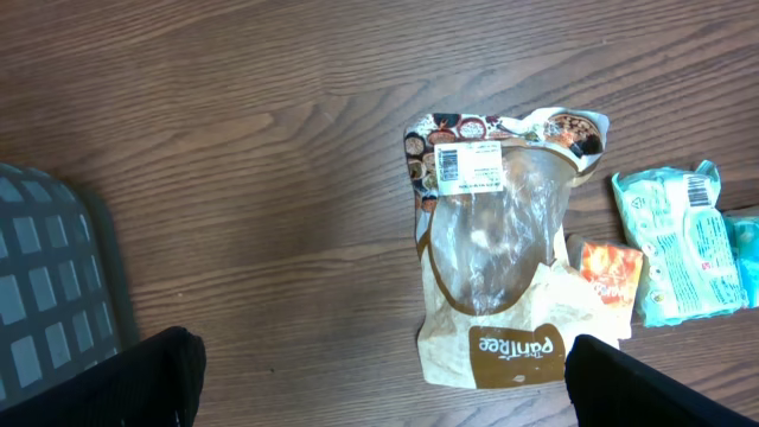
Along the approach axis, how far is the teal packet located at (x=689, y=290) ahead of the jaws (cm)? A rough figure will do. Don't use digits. Seventeen centimetres
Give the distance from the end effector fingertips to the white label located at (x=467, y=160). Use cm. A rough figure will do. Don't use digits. Twenty-one centimetres
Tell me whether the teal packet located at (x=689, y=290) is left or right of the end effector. Right
